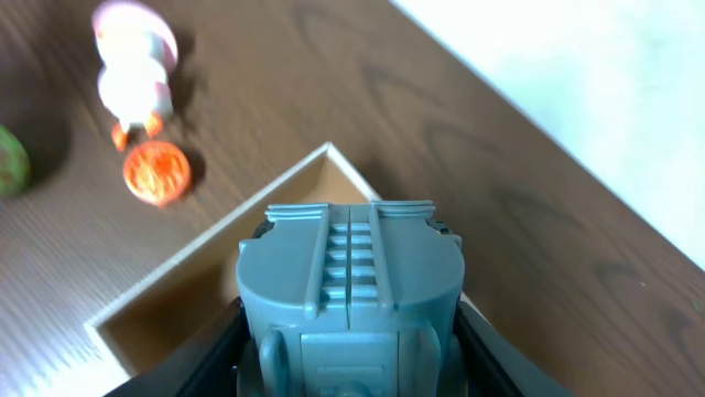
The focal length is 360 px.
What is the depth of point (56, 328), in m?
0.28
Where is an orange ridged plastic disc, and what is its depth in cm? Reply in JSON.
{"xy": [158, 169], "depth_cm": 30.4}
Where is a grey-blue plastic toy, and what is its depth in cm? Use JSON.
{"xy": [350, 269], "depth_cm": 7.6}
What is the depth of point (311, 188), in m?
0.31
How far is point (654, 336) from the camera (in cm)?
37.7
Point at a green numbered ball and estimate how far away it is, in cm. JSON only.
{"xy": [20, 172], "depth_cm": 29.2}
